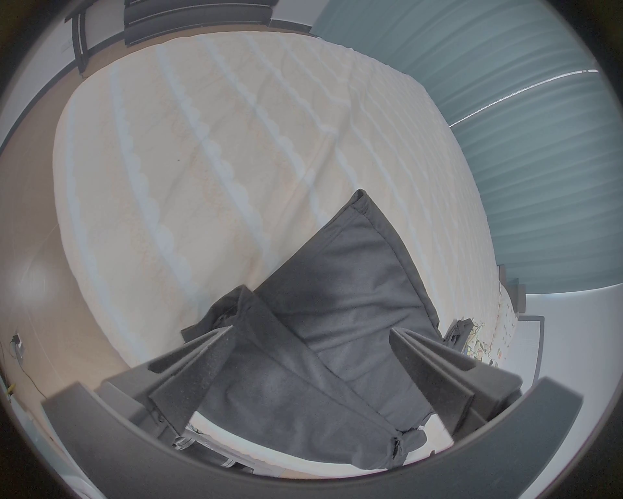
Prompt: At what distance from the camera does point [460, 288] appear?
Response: approx. 370 millimeters

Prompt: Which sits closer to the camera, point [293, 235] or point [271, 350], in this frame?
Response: point [271, 350]

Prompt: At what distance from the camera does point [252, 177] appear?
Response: approx. 156 millimeters

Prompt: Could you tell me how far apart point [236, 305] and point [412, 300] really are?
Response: approx. 251 millimeters

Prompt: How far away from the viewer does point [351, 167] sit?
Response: approx. 218 millimeters

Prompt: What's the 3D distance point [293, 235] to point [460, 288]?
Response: approx. 503 millimeters

